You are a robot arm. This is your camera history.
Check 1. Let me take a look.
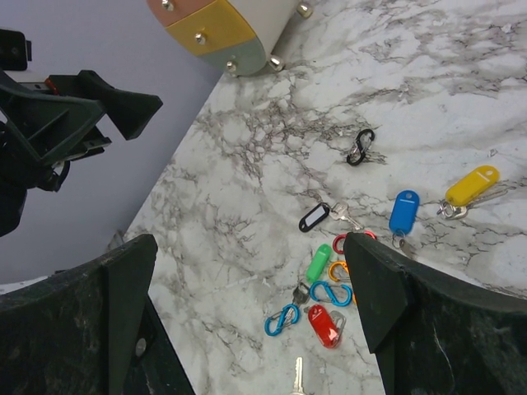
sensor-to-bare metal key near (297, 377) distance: 13.2 inches
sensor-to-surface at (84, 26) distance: 25.7 inches
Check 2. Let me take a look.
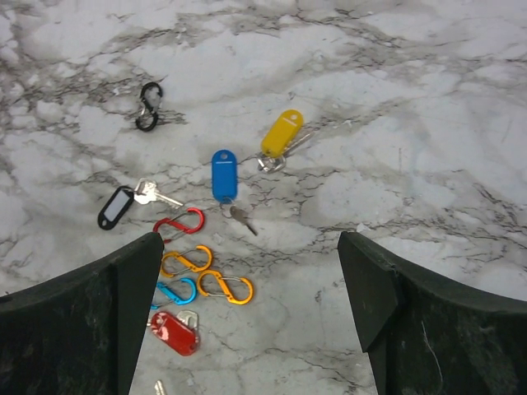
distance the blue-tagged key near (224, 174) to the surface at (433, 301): 9.2 inches
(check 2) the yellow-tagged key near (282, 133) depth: 11.3 inches
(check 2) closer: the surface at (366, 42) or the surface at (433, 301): The surface at (433, 301)
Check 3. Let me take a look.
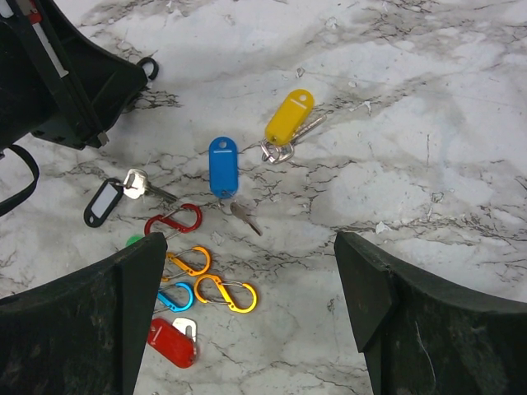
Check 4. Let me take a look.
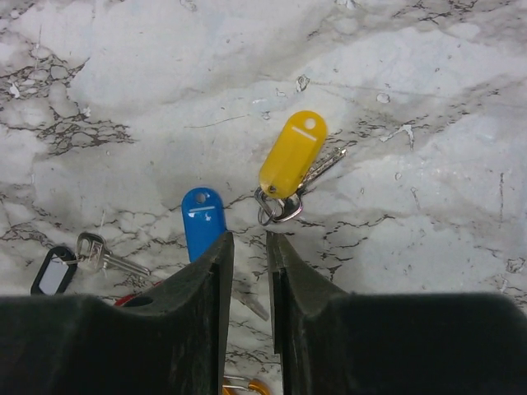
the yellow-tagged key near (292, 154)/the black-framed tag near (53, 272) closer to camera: The yellow-tagged key
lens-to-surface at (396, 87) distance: 6.3 inches
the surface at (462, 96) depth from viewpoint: 6.0 inches
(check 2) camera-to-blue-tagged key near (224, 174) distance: 11.4 inches
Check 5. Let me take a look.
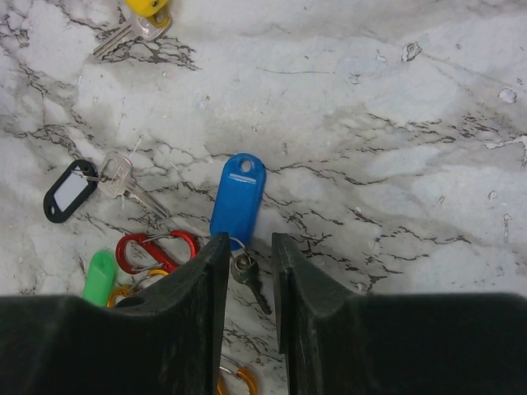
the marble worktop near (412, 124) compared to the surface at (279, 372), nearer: The marble worktop near (412, 124)
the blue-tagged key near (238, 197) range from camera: 6.3 inches
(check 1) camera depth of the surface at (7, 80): 11.7 inches
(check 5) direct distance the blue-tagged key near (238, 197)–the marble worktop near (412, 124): 3.3 inches
